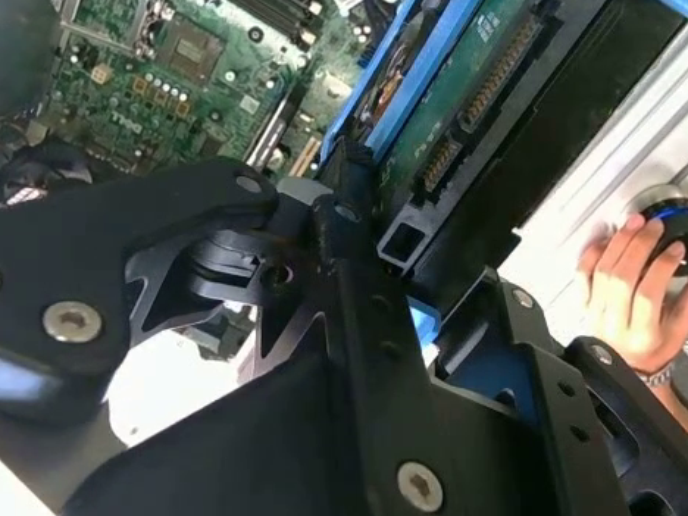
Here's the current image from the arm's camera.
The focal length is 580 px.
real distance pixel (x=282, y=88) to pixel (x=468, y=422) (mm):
393
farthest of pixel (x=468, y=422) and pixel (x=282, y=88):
pixel (x=282, y=88)
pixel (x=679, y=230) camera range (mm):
448
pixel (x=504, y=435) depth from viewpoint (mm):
90
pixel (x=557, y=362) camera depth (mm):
104
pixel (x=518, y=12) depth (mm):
109
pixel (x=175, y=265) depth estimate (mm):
107
